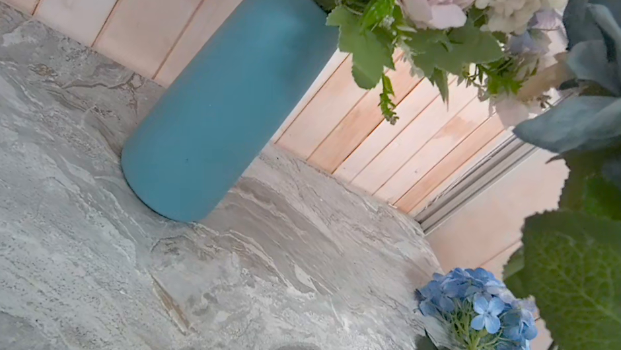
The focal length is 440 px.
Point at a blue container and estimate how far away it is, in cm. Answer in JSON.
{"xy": [195, 144], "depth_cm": 36.1}
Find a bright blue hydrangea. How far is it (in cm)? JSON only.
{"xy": [468, 298], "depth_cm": 62.7}
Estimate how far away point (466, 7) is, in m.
0.252
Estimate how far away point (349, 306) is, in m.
0.532
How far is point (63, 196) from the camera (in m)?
0.343
